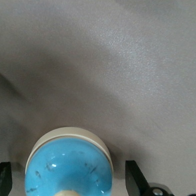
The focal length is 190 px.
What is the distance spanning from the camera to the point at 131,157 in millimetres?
151

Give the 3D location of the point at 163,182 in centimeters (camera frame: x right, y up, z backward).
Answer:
(5.1, -6.7, -15.8)

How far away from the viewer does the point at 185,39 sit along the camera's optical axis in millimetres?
136

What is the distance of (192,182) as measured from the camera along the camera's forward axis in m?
0.16

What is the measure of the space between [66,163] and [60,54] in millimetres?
71

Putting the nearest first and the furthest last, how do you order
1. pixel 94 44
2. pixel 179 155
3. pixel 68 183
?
pixel 68 183, pixel 94 44, pixel 179 155

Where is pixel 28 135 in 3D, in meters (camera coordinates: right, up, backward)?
(-0.052, -0.028, -0.141)

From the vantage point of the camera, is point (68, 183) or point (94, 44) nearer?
point (68, 183)

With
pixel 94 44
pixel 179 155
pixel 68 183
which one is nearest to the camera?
pixel 68 183

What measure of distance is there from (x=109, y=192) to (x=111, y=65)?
8.3cm

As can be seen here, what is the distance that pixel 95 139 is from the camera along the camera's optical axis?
0.456 feet

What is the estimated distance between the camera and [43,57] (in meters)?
0.13

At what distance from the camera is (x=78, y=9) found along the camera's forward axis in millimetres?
126

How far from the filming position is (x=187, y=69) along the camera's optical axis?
0.14 m

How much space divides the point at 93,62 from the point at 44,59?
0.112 ft

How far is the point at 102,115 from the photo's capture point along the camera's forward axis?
14.2cm

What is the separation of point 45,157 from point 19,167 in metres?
0.04

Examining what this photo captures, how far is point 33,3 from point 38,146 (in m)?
0.10

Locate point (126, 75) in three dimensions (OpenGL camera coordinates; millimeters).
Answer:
(20, 16, -138)

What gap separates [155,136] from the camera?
0.489ft

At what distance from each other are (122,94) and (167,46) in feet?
0.15

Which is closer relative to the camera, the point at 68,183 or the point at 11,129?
the point at 68,183

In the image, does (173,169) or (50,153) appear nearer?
(50,153)
